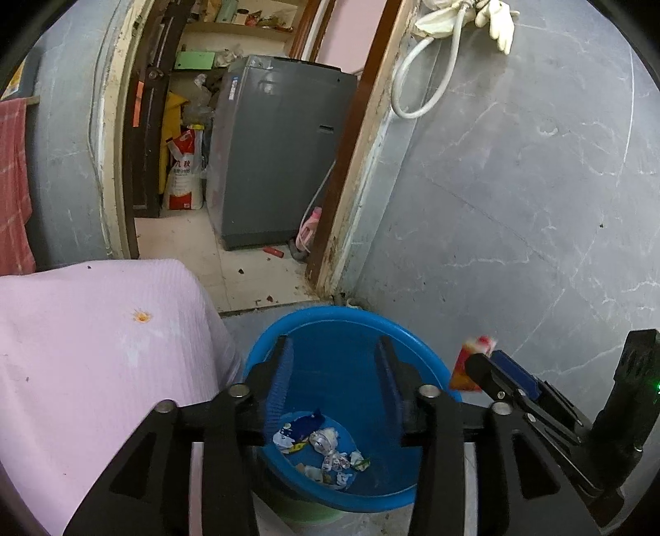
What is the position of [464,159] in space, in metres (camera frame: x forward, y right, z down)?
(0.536, 0.343, -0.307)

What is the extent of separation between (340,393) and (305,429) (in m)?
0.09

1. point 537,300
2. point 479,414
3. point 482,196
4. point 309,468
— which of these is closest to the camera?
point 479,414

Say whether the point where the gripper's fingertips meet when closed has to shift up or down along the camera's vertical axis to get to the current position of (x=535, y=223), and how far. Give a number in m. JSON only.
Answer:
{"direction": "up", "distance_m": 0.153}

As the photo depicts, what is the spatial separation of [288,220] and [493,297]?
0.91m

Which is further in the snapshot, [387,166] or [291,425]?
[387,166]

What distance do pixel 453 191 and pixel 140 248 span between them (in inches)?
49.62

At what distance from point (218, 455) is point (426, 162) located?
2.534 ft

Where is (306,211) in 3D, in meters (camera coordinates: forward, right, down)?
(1.128, -0.116, -0.305)

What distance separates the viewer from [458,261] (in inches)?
23.65

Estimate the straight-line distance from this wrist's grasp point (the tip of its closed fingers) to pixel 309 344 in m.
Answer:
0.23

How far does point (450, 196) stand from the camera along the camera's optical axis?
59.8 centimetres

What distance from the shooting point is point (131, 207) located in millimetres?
545

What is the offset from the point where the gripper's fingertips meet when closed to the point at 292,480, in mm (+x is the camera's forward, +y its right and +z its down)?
(19, -31, 124)

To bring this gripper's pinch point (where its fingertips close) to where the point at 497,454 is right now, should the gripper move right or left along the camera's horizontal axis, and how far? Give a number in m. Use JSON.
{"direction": "right", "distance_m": 0.048}

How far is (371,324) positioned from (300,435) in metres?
0.24

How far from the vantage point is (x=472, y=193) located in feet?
1.77

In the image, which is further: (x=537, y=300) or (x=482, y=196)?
(x=482, y=196)

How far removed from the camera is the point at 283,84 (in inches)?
28.23

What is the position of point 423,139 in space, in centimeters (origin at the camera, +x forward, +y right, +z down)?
(63.8, 27.2, -41.3)

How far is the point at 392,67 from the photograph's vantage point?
1.692 ft

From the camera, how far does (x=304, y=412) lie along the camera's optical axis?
17.99 inches

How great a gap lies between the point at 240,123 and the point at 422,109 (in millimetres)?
616

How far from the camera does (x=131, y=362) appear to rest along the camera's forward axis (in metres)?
0.12

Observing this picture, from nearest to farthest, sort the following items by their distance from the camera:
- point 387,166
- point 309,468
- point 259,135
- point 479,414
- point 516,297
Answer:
point 479,414, point 309,468, point 516,297, point 387,166, point 259,135

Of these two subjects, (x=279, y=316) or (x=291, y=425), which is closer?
(x=291, y=425)

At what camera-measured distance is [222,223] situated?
0.98 m
